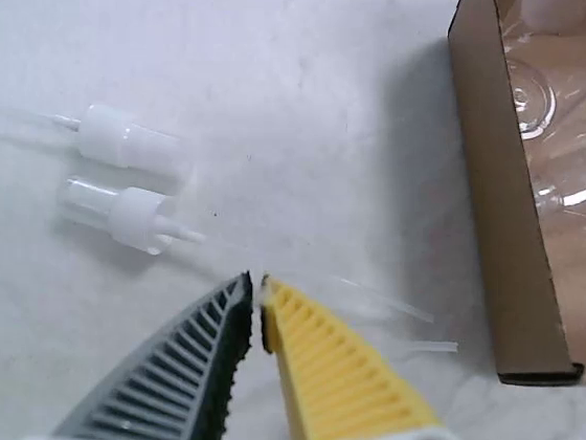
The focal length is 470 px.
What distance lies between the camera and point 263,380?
0.608ft

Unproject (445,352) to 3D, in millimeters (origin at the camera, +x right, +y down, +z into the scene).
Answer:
(61, 53, 191)

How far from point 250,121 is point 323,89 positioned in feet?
0.13

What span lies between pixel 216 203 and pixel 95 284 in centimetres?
6.3

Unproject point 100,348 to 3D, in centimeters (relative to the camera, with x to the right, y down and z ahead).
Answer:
(-7.9, 5.2, 19.1)

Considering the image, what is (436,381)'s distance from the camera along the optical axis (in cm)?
18.7

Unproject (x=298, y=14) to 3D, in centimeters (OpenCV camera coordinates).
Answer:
(0.3, -11.1, 26.0)

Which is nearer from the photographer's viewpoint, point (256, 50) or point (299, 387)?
point (299, 387)

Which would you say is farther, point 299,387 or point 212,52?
point 212,52

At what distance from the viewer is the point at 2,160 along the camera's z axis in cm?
23.1

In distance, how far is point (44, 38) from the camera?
263 millimetres

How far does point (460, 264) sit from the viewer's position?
20.3cm

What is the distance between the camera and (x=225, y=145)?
229 mm

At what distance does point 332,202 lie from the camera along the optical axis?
21.3 centimetres

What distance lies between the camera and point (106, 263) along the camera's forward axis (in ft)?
0.68

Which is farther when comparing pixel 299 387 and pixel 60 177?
pixel 60 177

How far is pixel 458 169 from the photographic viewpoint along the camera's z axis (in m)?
0.22

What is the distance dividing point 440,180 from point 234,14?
143 mm

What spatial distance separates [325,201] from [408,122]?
0.06m

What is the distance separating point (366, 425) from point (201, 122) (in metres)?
0.18

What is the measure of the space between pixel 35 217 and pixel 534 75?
0.24 meters
